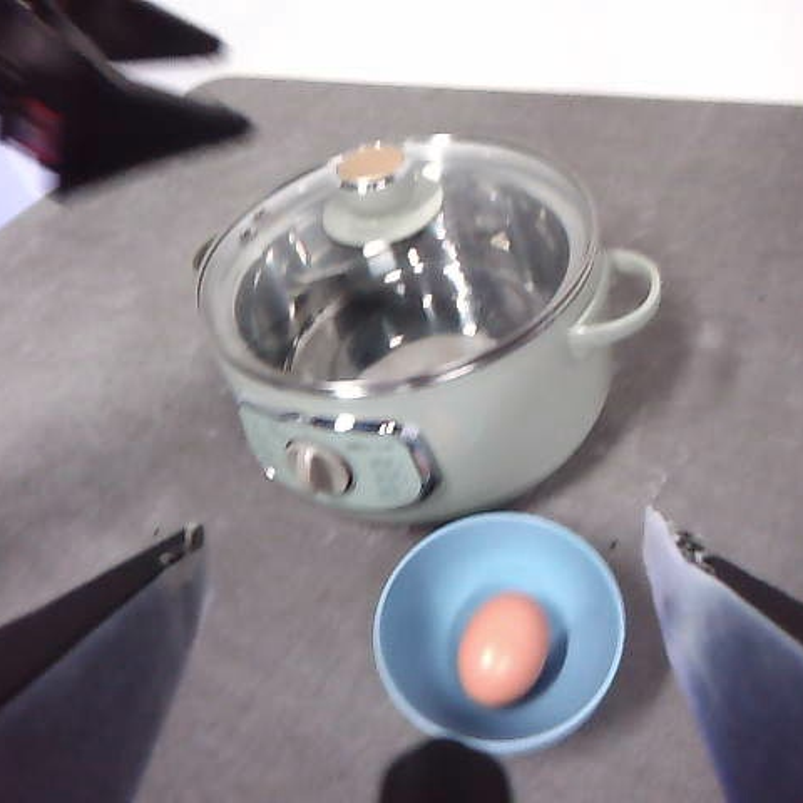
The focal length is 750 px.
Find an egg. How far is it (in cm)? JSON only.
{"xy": [502, 649], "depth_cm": 36.7}
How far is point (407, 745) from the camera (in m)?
0.383
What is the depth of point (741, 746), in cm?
10.2
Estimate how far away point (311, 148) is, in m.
0.841
